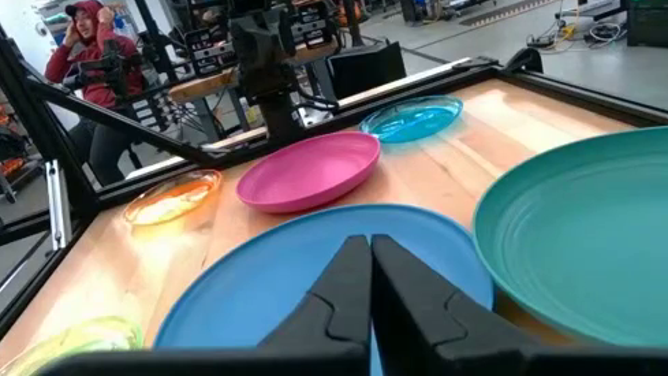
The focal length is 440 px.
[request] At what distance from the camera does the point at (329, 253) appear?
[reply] 386 millimeters.
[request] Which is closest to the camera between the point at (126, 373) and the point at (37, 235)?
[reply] The point at (126, 373).
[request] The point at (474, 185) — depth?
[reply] 457 millimeters.
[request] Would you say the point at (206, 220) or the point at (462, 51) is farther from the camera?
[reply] The point at (462, 51).
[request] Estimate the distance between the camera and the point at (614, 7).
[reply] 3689 millimeters.
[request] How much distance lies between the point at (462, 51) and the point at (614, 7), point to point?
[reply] 1228 millimeters.
